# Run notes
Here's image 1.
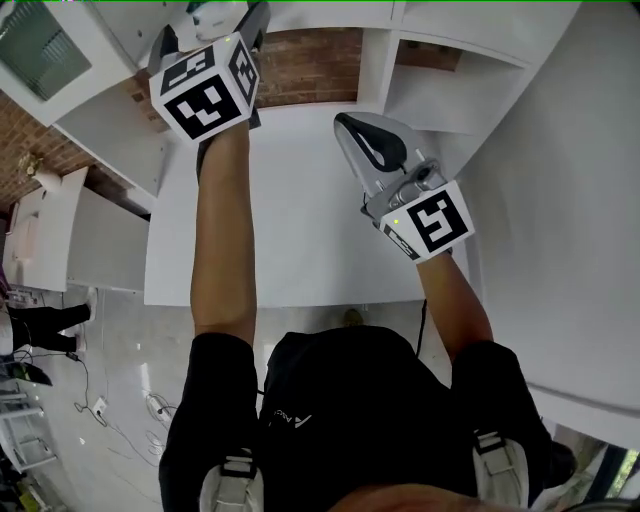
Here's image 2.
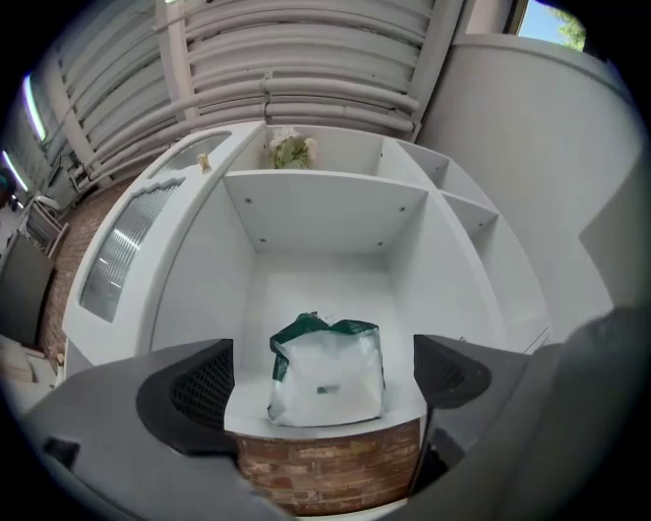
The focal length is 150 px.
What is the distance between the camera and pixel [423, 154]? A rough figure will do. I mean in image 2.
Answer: The camera is 474 millimetres from pixel [423, 154].
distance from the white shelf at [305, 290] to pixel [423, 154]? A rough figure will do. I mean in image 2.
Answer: It's about 671 millimetres.
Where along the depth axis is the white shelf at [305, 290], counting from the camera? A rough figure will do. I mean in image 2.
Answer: 404 millimetres from the camera.
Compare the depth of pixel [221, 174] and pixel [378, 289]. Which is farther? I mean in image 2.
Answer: Pixel [378, 289], by depth.
